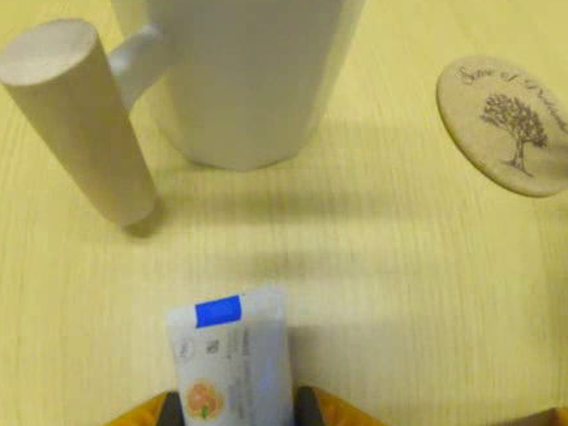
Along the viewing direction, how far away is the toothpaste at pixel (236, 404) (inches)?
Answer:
4.2 inches
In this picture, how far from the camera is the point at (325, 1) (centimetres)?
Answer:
9.6 centimetres
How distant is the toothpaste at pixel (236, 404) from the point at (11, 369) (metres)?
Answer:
0.101 metres
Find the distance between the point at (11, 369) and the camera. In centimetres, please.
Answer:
13.2 centimetres
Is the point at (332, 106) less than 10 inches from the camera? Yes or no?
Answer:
yes
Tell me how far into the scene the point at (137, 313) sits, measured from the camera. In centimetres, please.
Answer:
14.9 centimetres
